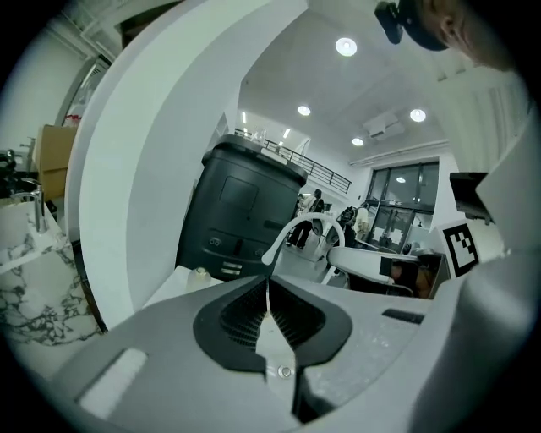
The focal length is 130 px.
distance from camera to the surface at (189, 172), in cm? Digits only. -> 32.4
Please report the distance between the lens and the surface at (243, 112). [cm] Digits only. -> 496.7
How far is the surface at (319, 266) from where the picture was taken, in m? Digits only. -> 2.423
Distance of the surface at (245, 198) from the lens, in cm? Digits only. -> 58.4
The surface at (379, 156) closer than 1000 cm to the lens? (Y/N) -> Y.
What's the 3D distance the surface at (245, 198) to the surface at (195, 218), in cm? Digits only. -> 25.3
